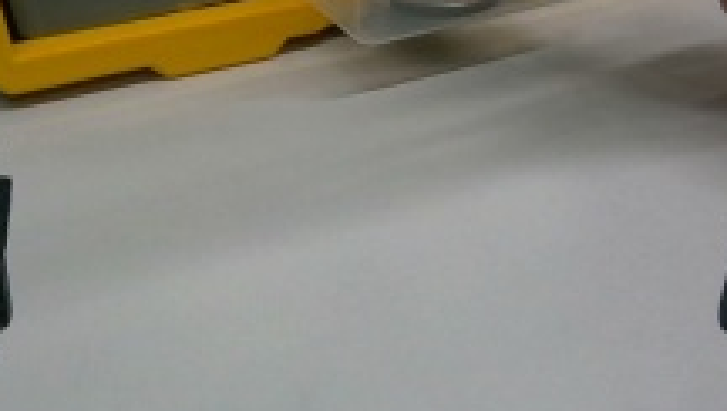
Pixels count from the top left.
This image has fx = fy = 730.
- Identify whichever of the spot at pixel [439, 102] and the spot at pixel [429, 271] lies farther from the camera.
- the spot at pixel [439, 102]
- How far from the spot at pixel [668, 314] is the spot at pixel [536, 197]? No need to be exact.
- 0.06 m
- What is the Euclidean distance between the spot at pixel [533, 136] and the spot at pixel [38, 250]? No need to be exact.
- 0.18 m
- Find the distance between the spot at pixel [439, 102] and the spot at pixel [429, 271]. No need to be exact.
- 0.10 m
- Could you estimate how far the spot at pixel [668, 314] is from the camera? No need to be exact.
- 0.21 m
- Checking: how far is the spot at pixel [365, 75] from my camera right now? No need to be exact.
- 0.32 m
